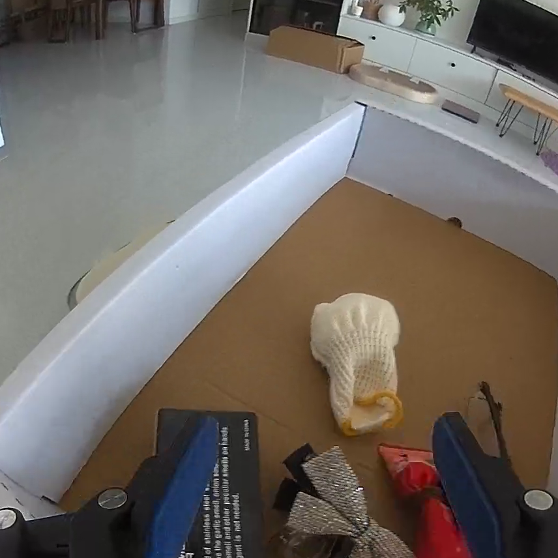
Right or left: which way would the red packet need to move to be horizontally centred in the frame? left
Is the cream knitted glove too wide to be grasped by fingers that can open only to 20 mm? yes
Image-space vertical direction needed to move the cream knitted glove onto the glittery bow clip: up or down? down
